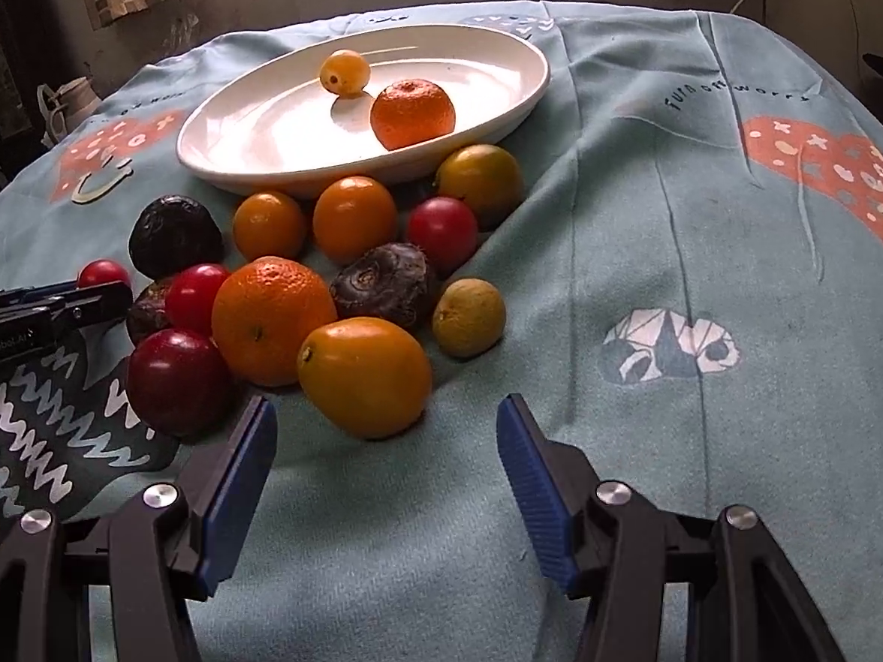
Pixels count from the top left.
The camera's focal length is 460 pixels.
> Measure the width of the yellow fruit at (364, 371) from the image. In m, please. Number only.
0.042
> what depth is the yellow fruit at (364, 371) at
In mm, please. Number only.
132
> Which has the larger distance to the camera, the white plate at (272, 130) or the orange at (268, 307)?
white plate
